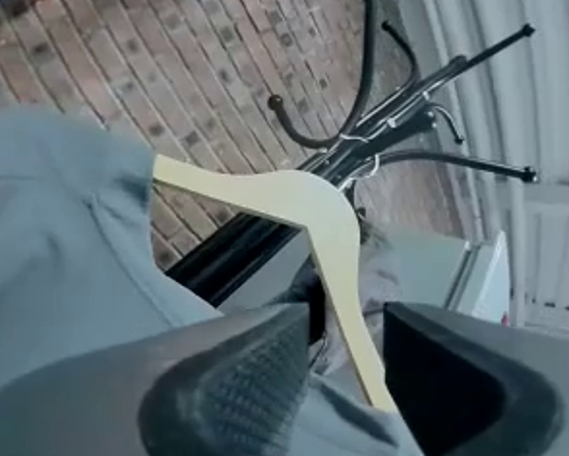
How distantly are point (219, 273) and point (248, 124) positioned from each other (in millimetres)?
611

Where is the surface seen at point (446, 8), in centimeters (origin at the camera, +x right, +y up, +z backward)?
(66.8, 92.1, -88.2)

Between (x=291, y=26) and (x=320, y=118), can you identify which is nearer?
(x=291, y=26)

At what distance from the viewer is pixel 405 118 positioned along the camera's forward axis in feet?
1.182

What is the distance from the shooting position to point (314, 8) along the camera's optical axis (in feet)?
2.660

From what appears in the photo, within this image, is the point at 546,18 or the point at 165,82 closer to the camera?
the point at 165,82

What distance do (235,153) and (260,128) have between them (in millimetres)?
109

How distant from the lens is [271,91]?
80.9 centimetres

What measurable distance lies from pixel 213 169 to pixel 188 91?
0.688ft

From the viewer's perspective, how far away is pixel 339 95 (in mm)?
968

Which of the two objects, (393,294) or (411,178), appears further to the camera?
(411,178)

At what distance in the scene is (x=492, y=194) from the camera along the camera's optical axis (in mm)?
1572

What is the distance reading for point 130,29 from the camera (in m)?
0.553

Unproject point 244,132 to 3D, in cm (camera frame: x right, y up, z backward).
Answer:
(-11.7, 26.3, -79.2)

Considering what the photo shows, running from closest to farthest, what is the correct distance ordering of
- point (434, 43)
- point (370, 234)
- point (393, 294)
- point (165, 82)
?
point (393, 294) < point (370, 234) < point (165, 82) < point (434, 43)

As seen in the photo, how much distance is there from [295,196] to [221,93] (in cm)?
61.6

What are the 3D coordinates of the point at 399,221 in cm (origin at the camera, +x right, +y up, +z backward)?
(56.2, 2.0, -137.1)

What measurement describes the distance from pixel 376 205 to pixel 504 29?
123.0cm

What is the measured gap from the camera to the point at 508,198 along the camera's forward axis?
165.4 centimetres

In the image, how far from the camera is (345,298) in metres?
0.237

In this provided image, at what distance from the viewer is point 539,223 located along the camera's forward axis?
1.865 meters

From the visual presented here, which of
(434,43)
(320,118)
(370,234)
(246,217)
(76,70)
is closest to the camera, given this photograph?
(246,217)

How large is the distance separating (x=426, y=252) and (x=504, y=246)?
151mm
